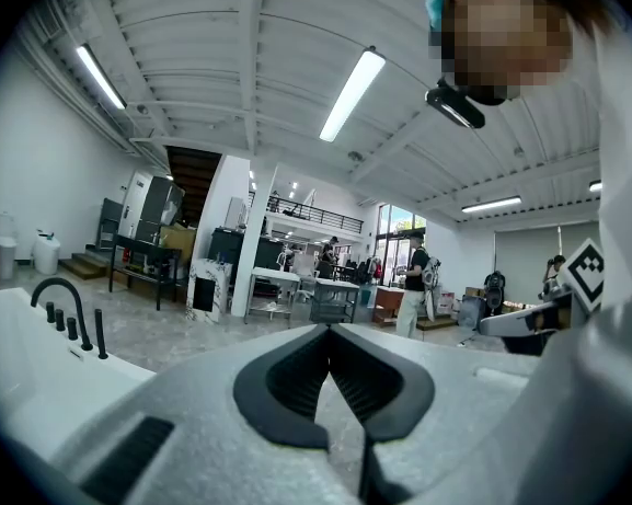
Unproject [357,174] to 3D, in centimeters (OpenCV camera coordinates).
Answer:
(75.6, -143.4, 279.1)

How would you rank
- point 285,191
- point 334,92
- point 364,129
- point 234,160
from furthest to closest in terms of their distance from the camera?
1. point 285,191
2. point 234,160
3. point 364,129
4. point 334,92

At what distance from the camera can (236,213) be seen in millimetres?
3701

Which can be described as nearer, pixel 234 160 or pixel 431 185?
pixel 431 185

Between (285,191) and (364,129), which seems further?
(285,191)

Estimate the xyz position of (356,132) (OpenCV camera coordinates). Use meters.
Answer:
(0.544, -1.671, 1.920)

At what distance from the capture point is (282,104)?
5.381 feet

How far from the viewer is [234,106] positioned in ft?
5.485

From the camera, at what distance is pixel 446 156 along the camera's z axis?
1.809 metres

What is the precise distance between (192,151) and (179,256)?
2.176 m

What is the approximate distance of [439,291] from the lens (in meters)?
4.029

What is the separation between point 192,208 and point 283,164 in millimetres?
2717

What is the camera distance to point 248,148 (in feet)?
7.979

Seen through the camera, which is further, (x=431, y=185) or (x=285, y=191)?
(x=285, y=191)

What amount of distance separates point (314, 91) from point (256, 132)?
124.9 centimetres

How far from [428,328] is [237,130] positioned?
17.208 feet

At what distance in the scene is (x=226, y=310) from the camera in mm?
2524

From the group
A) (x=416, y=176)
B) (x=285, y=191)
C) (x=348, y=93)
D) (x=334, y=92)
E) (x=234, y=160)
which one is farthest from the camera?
(x=285, y=191)

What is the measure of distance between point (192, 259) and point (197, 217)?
1.849m

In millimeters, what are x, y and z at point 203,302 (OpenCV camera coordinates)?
(-1496, 679, 1952)

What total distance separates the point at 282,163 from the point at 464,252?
5316 mm

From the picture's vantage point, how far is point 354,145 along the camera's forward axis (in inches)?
87.07

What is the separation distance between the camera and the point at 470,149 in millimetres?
1479
